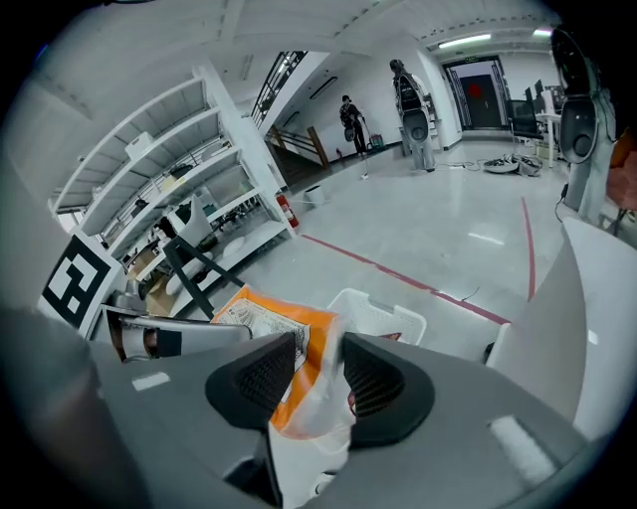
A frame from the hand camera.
camera-to-spot at <317, 192> distance ... 1.9 m.
depth of the spot at <285, 258> ... 1.3 m.
depth reading for the spot at <332, 304> ... 0.4 m.
depth to the spot at <196, 171> ... 0.9 m.
